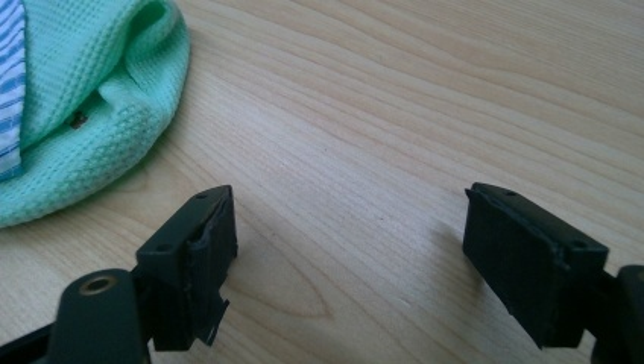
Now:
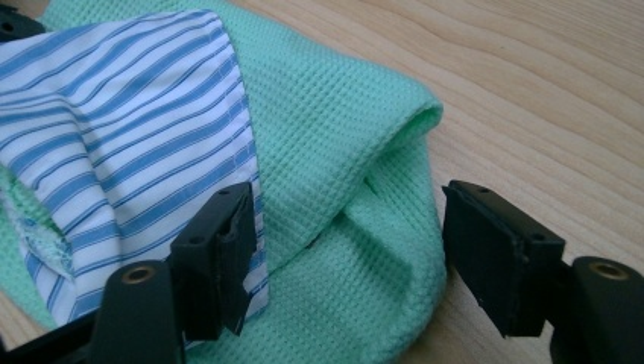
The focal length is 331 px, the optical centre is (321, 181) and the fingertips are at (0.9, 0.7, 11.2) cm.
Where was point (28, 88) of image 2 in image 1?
out of view
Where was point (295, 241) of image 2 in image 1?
[51, 113]
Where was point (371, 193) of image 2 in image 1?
[132, 82]
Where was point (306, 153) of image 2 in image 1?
[65, 44]
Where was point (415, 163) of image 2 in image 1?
[169, 58]
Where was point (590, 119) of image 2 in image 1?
[329, 27]
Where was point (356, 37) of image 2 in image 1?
out of view
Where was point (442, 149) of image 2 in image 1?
[206, 56]
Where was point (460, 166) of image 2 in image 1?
[219, 65]
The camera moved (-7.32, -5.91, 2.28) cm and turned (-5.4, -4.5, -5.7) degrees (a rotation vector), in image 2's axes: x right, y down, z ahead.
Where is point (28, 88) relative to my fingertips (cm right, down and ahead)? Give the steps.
Same point in image 1: out of view, so can't triangulate
Depth by eye ≈ 10.2 cm
Right of the camera = (x − centre x) × depth / focal length = (28 − 321) × 10.2 / 331 = -9.0 cm
Down from the camera = (y − centre y) × depth / focal length = (88 − 181) × 10.2 / 331 = -2.9 cm
Offset = (right, down, depth) − fingertips = (-9.0, -2.9, 10.2) − (0.9, 0.7, 11.2) = (-9.9, -3.6, -1.0) cm
Would closing now pinch that exact spot? no
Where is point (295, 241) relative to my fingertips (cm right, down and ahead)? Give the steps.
Same point in image 1: (51, 113)
Lens distortion: small
Without the rotation = (51, 113) rotated by (5.4, 4.5, 5.7) degrees = (94, 60)
Parallax in x = 94 − 295 = -201 px
Pixels from centre = 94 − 321 = -227 px
Depth = (focal length × move right − pixels from centre × move ahead) / parallax = (331 × (-7.32) − (-227) × 2.28) / (-201) = (-2422.92 − (-517.56)) / (-201) = -1905.36 / (-201) = 9.5 cm
Right of the camera = (x − centre x) × depth / focal length = (295 − 321) × 9.5 / 331 = -0.7 cm
Down from the camera = (y − centre y) × depth / focal length = (241 − 181) × 9.5 / 331 = 1.7 cm
Offset = (right, down, depth) − fingertips = (-0.7, 1.7, 9.5) − (0.9, 0.7, 11.2) = (-1.6, 1.0, -1.7) cm
Would closing now pinch that exact spot? yes
